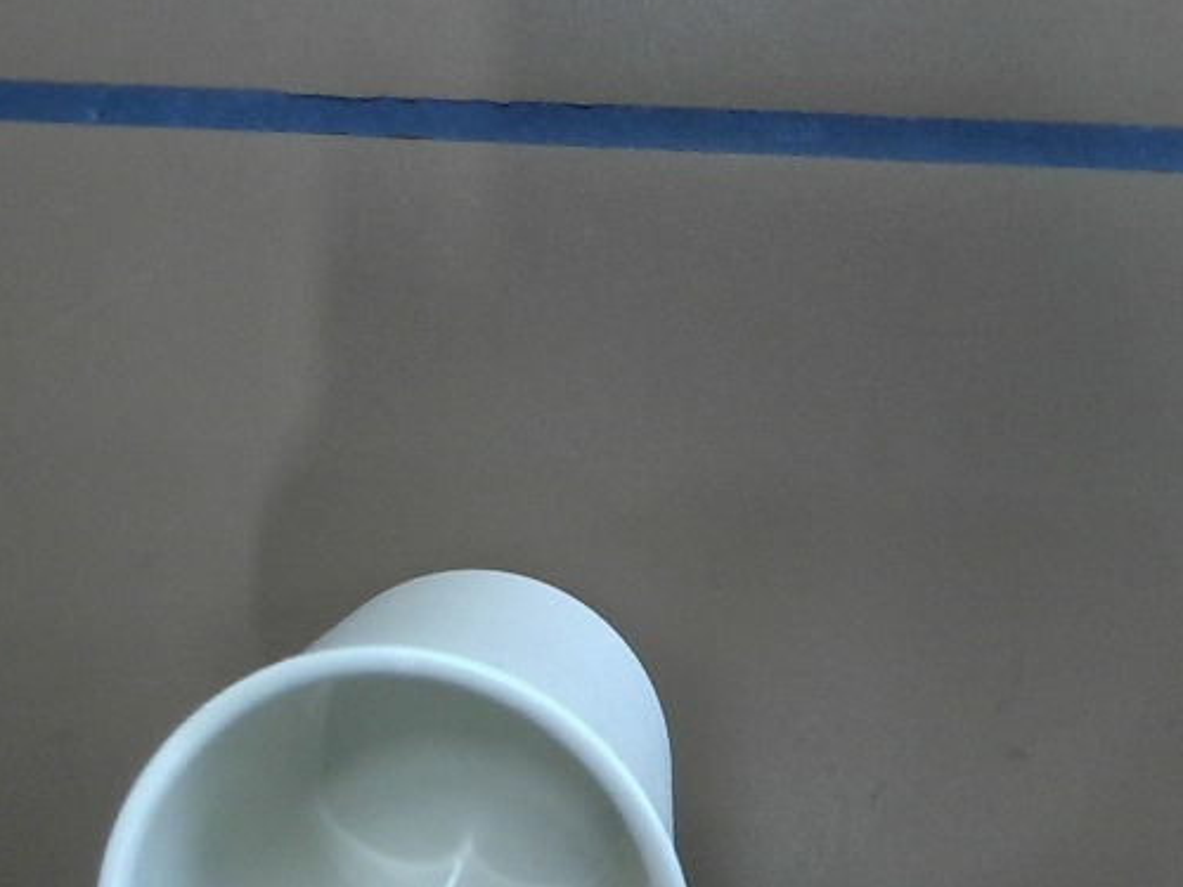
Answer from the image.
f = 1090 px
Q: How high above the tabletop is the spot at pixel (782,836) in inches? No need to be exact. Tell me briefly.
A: Its height is 0 inches.
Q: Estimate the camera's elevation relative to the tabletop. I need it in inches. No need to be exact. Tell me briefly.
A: The camera is at 10 inches.
